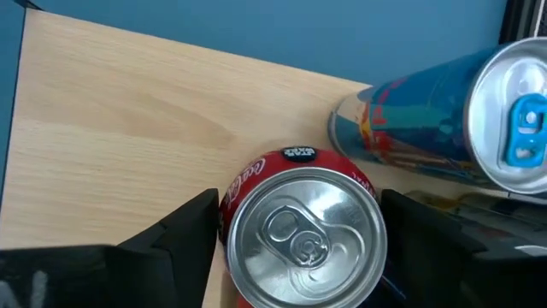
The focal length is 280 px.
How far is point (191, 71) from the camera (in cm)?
20.0
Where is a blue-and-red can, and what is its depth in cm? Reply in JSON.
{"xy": [447, 124], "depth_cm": 9.8}
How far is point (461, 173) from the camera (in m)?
0.102
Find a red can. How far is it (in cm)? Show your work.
Location: (302, 238)
Endpoints: (220, 227), (384, 227)
Size in pixels = 384 - 220 = 164 px
Physical size ~ 5.3 cm
Depth = focal length * physical size / size in pixels = 280 * 5.3 / 164 = 9.0 cm
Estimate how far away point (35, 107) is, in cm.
18.3
